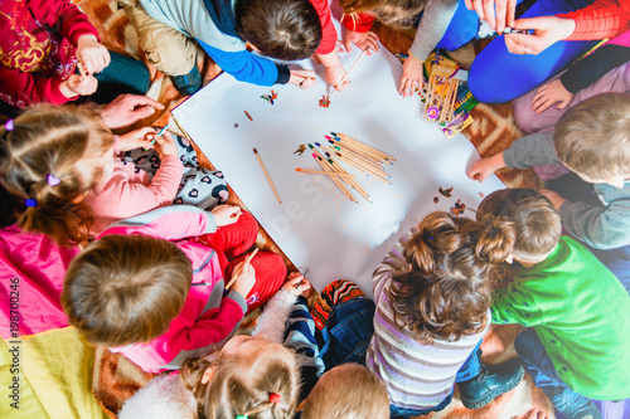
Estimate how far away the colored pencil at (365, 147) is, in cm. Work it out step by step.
Edge pixels: (330, 132), (390, 161)
Real size parallel to the image plane ~ 21.9 cm
Size in the image = sqrt((390 - 330)**2 + (161 - 132)**2) = 67 px
Focal length ~ 360 px
Depth = focal length * real size / size in the image = 360 * 21.9 / 67 = 117.7 cm
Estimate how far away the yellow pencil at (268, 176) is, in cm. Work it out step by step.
Edge pixels: (254, 148), (280, 203)
Real size parallel to the image plane ~ 20.2 cm
Size in the image = sqrt((280 - 254)**2 + (203 - 148)**2) = 61 px
Depth = focal length * real size / size in the image = 360 * 20.2 / 61 = 119.2 cm
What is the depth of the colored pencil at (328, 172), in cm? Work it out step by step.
Edge pixels: (295, 169), (354, 175)
Real size parallel to the image plane ~ 19.3 cm
Size in the image = sqrt((354 - 295)**2 + (175 - 169)**2) = 59 px
Depth = focal length * real size / size in the image = 360 * 19.3 / 59 = 117.8 cm
